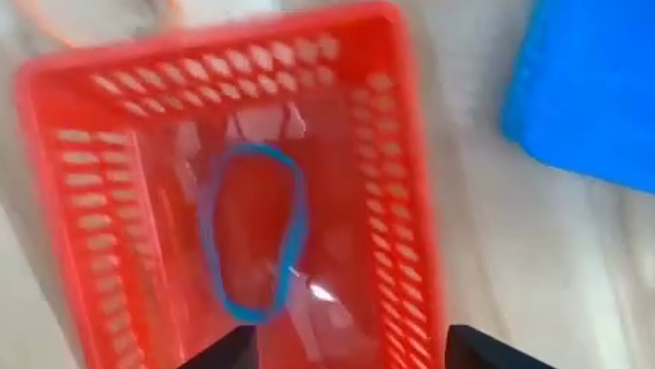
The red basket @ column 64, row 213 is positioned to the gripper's left.
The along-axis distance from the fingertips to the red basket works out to 45 mm.
